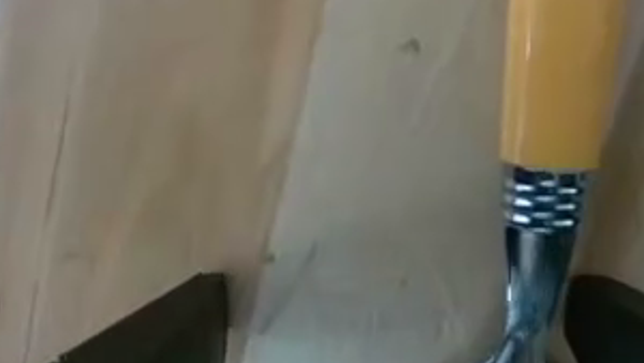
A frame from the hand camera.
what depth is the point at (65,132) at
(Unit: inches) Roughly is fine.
4 inches
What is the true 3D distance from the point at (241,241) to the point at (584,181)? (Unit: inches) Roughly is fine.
2 inches
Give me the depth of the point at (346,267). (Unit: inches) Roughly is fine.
4 inches
